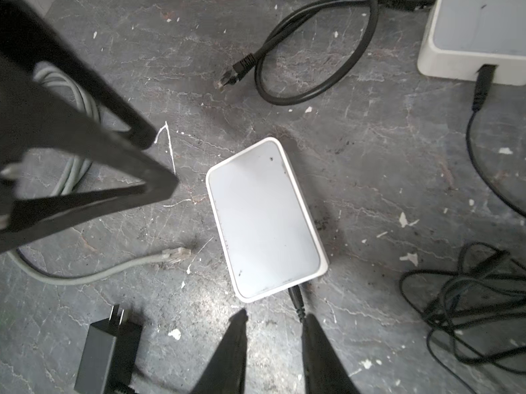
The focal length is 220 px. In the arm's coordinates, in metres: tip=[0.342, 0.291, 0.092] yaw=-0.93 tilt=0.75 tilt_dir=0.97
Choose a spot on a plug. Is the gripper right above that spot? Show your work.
Plug: pixel (105, 372)
Going straight down, the gripper lands at: (303, 292)
Error right in the picture ≈ -0.161 m
Error up in the picture ≈ -0.060 m
Picture right, in the arm's axes = (cos(yaw), sin(yaw)) = (cos(-0.93), sin(-0.93)) = (0.598, -0.802)
Picture up, in the arm's axes = (-sin(yaw), cos(yaw)) = (0.802, 0.598)
Move = error right × picture right + error up × picture up = -0.161 × (0.598, -0.802) + (-0.060) × (0.802, 0.598) = (-0.144, 0.093) m
Goal = tip + move = (0.342, 0.291) + (-0.144, 0.093) = (0.198, 0.384) m
Distance to move = √((-0.144)² + 0.093²) = 0.171 m
Lined up (within 0.02 m)? 0.171 ≥ 0.02, so no
